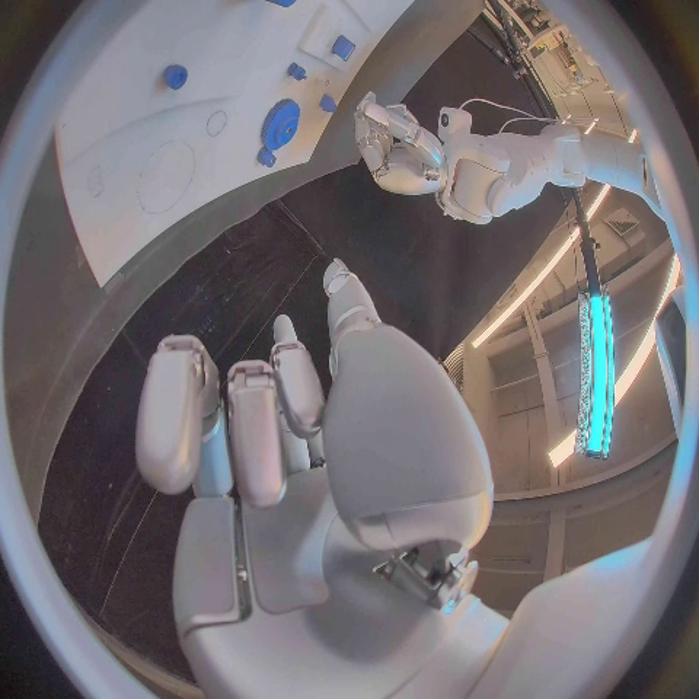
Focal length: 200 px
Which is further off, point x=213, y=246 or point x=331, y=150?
Looks like point x=213, y=246.
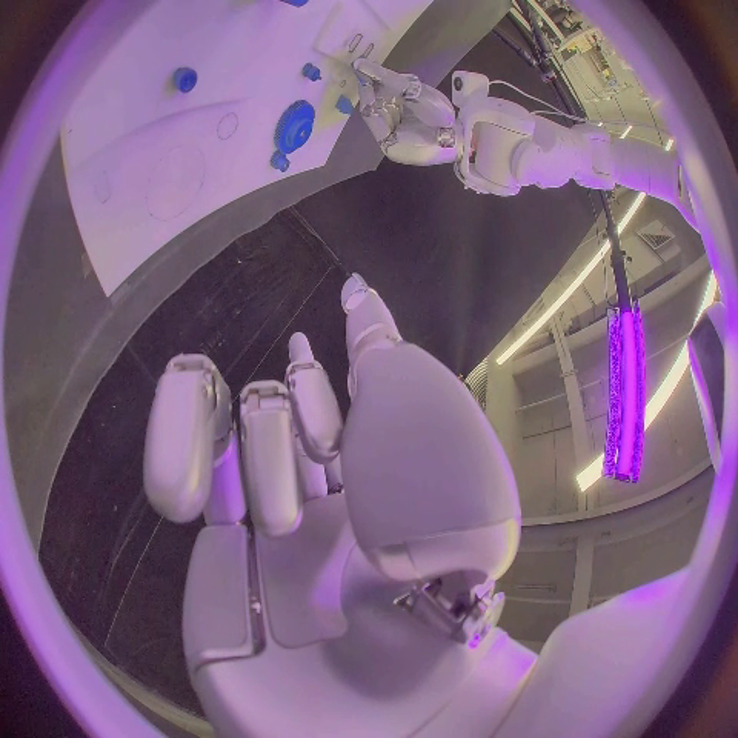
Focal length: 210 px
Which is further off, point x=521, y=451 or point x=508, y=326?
Looks like point x=521, y=451.
